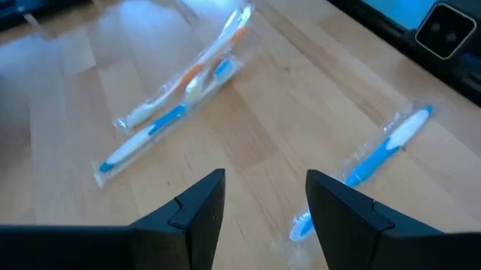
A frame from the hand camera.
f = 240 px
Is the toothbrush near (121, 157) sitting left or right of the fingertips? left
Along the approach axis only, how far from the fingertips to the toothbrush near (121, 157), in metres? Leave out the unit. 0.128
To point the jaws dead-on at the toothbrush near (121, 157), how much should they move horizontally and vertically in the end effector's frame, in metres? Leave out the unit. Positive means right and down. [-0.134, 0.048]
